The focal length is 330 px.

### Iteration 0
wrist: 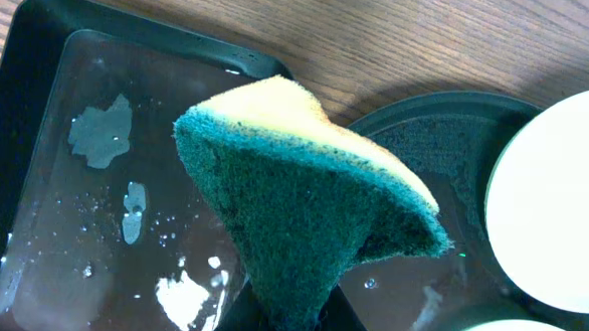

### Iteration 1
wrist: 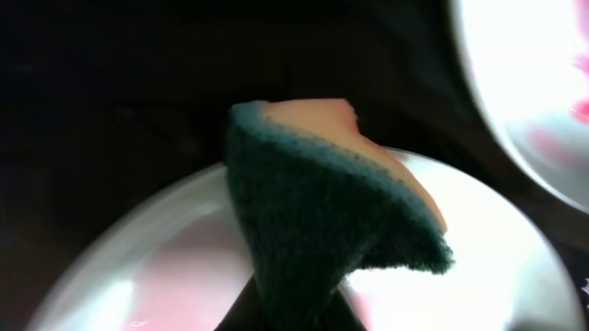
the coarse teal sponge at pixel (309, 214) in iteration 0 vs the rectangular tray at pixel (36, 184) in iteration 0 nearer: The coarse teal sponge.
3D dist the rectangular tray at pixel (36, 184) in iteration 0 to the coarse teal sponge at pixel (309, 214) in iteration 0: 26.8 centimetres.
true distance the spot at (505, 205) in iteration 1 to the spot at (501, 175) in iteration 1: 1.1 centimetres.
